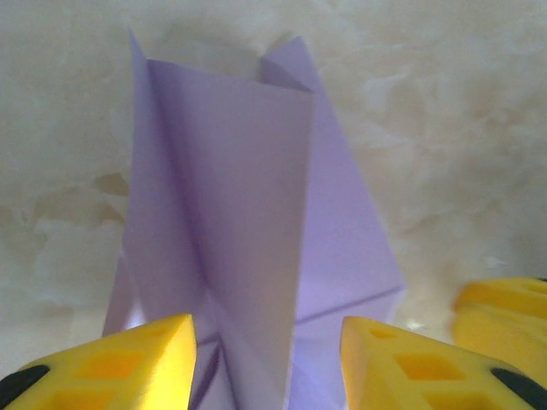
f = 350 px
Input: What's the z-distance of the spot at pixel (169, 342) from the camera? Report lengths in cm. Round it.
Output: 7 centimetres.
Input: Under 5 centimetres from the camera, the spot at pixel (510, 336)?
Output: No.
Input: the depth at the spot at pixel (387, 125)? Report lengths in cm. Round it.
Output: 15 centimetres.
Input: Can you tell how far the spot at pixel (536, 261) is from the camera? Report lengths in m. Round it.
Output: 0.18 metres.
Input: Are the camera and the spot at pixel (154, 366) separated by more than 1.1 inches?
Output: Yes.
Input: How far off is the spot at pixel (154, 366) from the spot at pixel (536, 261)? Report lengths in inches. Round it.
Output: 8 inches.
